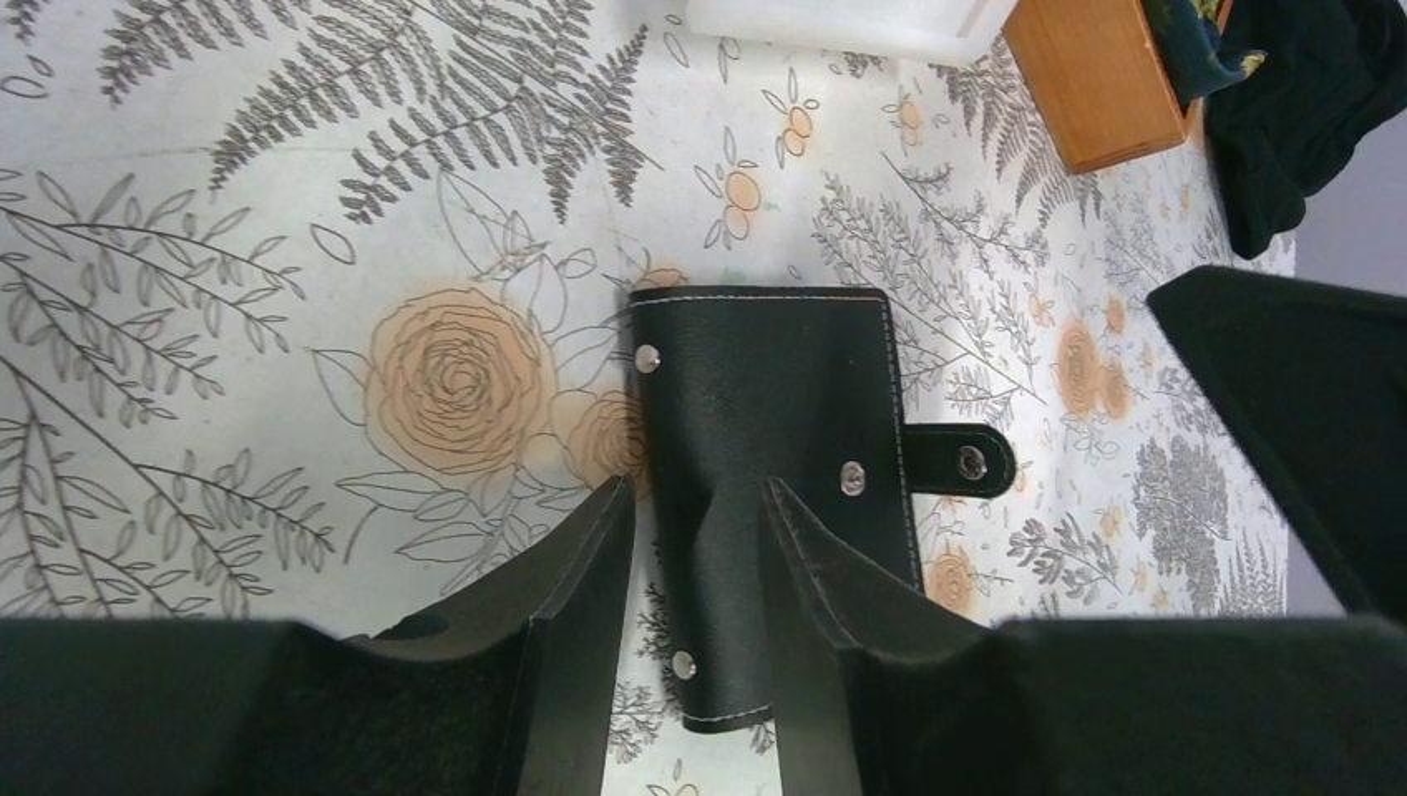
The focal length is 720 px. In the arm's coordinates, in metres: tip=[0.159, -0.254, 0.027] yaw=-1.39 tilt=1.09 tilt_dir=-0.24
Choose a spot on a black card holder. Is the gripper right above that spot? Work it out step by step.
Black card holder: pixel (764, 360)
Going straight down, the gripper lands at: (648, 491)
Error right in the image ≈ 0.029 m
Error up in the image ≈ 0.032 m
Image right, in the arm's axes = (cos(yaw), sin(yaw)) = (cos(-1.39), sin(-1.39)) = (0.180, -0.984)
Image up, in the arm's axes = (-sin(yaw), cos(yaw)) = (0.984, 0.180)
Move = error right * image right + error up * image up = 0.029 * (0.180, -0.984) + 0.032 * (0.984, 0.180) = (0.037, -0.023) m
Goal = tip + move = (0.159, -0.254) + (0.037, -0.023) = (0.196, -0.277) m
Distance to move = sqrt(0.037^2 + (-0.023)^2) = 0.044 m
Lined up (within 0.02 m)? 0.044 >= 0.02, so no
